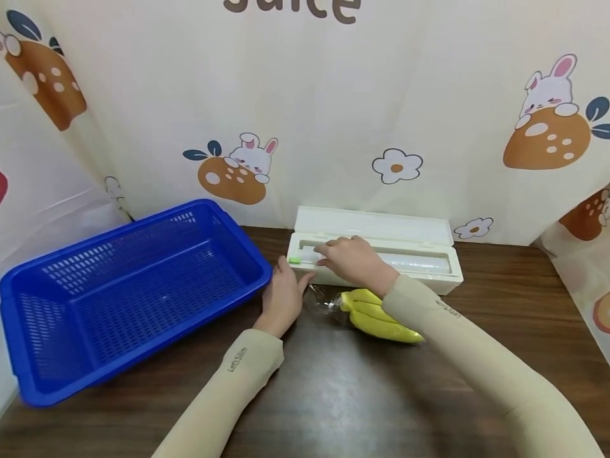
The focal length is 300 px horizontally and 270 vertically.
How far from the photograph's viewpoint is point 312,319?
559 millimetres

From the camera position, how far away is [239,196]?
608 mm

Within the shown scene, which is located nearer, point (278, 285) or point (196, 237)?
point (278, 285)

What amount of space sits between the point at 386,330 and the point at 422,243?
20.9 cm

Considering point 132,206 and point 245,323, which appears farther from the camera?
point 132,206

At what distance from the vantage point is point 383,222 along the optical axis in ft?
2.06

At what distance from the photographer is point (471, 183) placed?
1.782 ft

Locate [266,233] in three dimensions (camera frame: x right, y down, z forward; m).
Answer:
(-0.107, 0.013, 0.852)

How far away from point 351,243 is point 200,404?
309mm

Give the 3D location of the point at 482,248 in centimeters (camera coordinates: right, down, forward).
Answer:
(44.7, 5.3, 70.4)

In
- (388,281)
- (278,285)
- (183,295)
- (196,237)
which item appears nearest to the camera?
(388,281)

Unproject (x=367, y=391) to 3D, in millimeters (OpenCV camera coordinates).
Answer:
(103, 296, 477)

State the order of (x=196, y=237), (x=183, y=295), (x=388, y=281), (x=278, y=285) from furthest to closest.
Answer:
(x=196, y=237) → (x=183, y=295) → (x=278, y=285) → (x=388, y=281)

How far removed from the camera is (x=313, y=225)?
2.033ft

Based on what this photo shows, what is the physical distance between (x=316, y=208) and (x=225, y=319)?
0.976 feet

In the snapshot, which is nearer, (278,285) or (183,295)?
(278,285)

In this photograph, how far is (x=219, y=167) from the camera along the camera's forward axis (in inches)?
22.15

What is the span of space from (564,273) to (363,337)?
0.51 meters

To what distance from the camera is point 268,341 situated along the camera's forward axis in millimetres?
421

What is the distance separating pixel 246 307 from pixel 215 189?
26.1 cm

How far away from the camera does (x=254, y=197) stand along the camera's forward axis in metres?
0.60

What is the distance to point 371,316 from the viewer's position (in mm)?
528

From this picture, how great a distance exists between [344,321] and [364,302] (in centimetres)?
6.2
